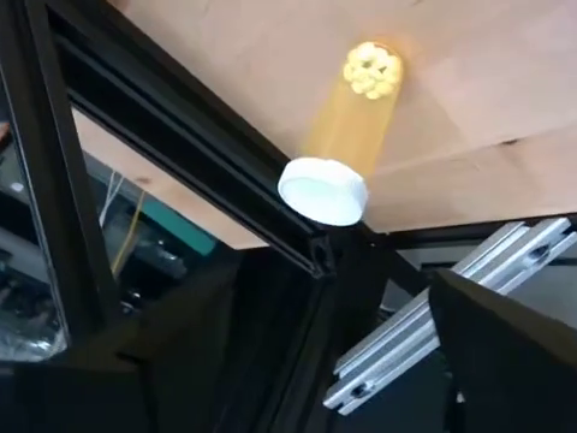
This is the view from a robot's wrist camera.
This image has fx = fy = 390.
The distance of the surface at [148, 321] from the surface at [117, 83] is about 6.2 in.
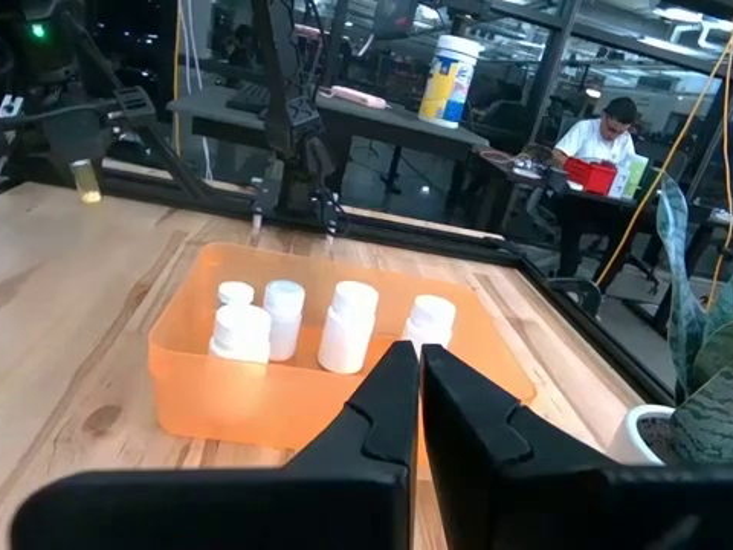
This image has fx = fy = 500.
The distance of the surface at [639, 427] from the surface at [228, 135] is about 43.2 in.
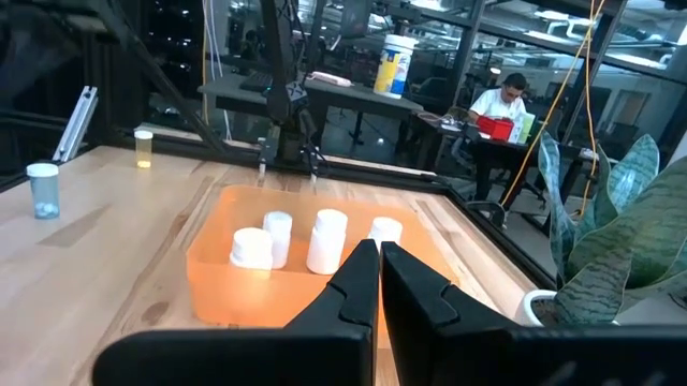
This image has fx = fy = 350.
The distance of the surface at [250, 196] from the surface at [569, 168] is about 126.5 in.
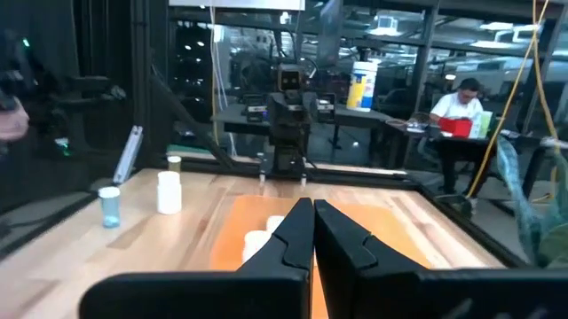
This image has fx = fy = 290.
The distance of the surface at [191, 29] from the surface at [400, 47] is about 98.5 in.
